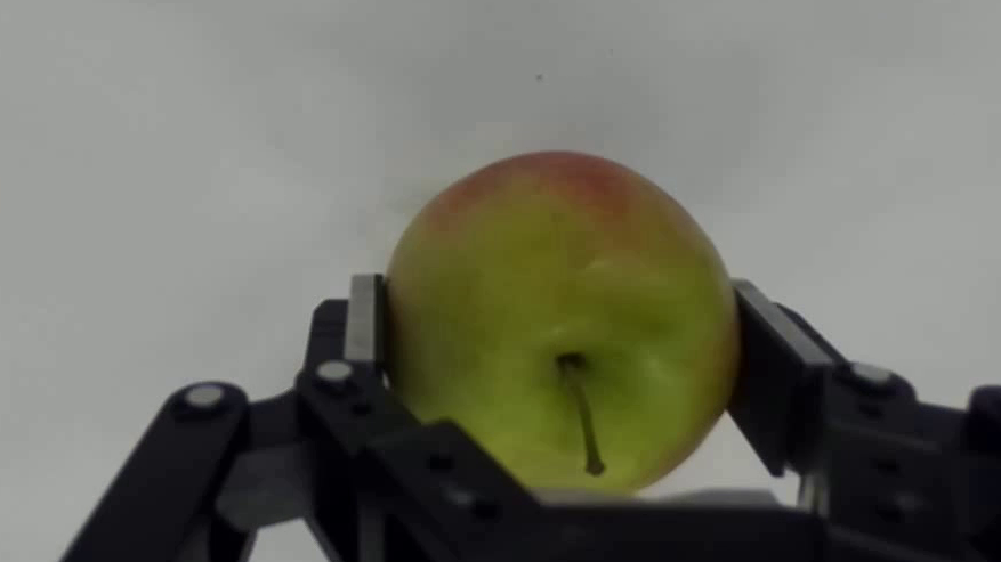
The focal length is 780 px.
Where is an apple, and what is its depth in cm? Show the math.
Pixel: (550, 269)
Endpoints: (412, 221), (719, 417)
Size in pixels = √((719 − 412)² + (417 − 221)²) = 364 px
Real size ≈ 6.7 cm
Depth = focal length × real size ÷ size in pixels = 780 × 6.7 ÷ 364 = 14.4 cm
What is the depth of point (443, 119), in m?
0.189
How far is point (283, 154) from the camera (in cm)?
18.9
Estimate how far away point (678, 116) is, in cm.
19.1
